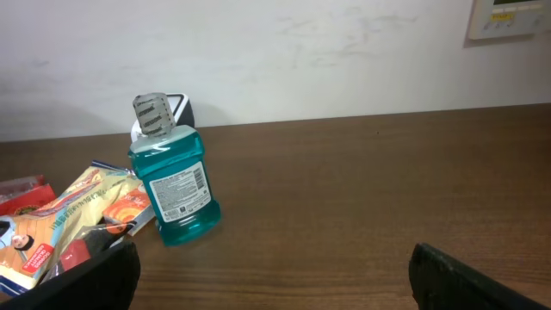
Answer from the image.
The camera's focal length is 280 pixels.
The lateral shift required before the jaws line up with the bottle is 109 mm left.
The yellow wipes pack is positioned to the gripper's left.
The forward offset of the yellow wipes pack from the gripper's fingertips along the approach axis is 170 mm.
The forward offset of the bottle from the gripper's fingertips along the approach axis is 181 mm.
